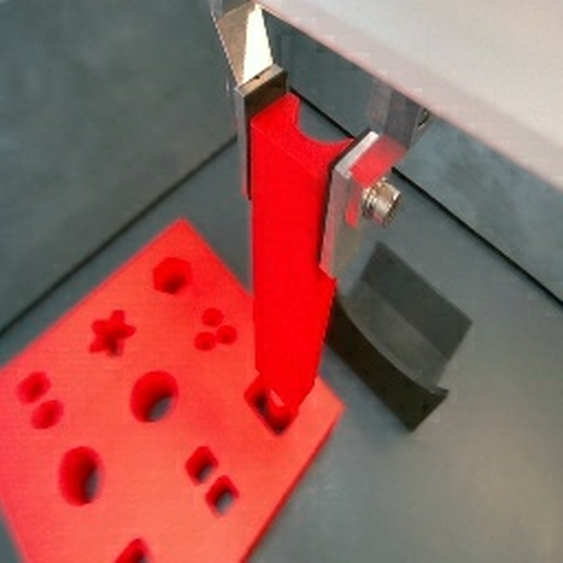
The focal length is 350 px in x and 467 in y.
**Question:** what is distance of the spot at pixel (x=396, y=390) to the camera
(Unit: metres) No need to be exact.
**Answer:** Around 0.32 m.

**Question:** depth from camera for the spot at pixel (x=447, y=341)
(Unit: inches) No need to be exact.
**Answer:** Roughly 14 in from the viewpoint.

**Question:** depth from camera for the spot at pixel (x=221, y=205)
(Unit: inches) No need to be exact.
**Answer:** 18 in, roughly.

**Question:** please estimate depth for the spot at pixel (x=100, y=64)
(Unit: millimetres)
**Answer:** 393 mm, roughly.

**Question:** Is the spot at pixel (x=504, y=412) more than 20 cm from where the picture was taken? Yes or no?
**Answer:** yes

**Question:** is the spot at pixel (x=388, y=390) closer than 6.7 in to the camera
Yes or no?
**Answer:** no

